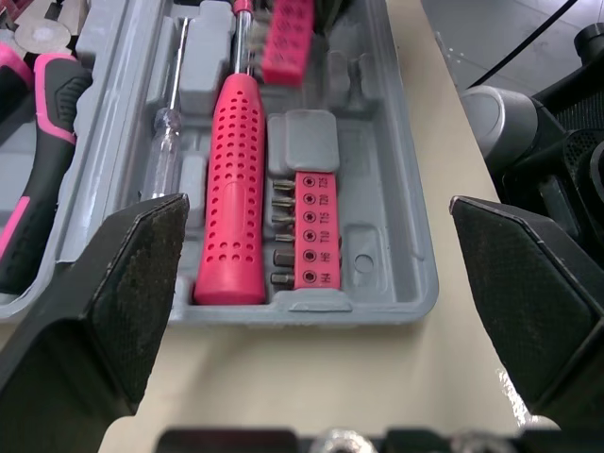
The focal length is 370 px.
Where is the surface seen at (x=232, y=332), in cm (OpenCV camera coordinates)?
(-2.5, 3.8, 13.3)

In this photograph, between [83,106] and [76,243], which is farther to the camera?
[83,106]

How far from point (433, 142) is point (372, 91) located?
0.040m

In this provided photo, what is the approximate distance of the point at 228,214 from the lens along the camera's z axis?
0.127 m

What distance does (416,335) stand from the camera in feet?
0.435

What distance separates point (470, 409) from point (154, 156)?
147 millimetres

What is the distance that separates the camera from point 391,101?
0.522 feet

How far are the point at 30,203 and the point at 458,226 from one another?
13.1cm

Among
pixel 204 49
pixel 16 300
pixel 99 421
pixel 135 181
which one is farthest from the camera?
pixel 204 49

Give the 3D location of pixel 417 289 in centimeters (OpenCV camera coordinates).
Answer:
(3.9, 2.2, 12.5)

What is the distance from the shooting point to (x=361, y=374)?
0.128m

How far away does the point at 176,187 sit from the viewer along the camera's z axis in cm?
14.2

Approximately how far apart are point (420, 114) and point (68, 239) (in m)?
0.162

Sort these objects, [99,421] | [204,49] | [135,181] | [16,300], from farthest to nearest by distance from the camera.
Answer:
[204,49] > [135,181] > [16,300] > [99,421]

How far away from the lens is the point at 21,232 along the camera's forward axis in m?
0.115

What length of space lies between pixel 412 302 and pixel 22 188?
0.143 metres

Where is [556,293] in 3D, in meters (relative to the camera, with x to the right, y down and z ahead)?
(0.043, 0.011, 0.061)

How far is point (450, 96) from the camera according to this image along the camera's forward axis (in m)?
0.201

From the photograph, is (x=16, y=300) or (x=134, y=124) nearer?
(x=16, y=300)

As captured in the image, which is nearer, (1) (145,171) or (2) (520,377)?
(2) (520,377)

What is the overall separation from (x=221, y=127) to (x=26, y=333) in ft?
0.352

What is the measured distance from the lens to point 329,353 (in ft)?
0.430

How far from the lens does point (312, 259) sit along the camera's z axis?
0.125 meters
